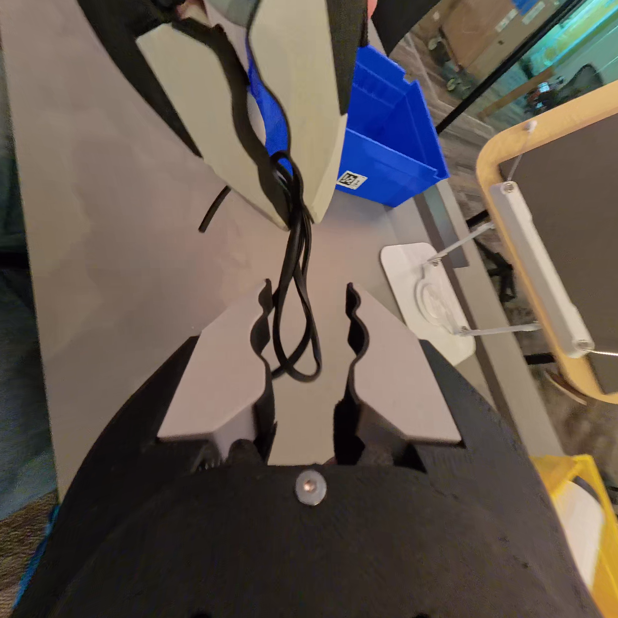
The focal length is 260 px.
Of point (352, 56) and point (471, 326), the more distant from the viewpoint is point (471, 326).
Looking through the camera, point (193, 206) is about 11.4 inches away.
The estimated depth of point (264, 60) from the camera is 3.6 inches.
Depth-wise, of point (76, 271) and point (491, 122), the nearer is point (76, 271).
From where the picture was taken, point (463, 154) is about 105.9 inches away.
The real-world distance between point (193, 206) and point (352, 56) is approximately 9.8 inches.
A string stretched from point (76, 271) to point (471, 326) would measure 23.5 inches.
